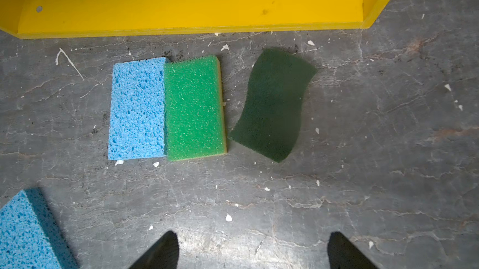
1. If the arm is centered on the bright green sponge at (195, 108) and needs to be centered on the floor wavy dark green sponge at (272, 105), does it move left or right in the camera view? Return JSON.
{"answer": "right"}
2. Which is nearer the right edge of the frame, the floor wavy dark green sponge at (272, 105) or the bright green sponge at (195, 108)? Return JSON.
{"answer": "the floor wavy dark green sponge"}
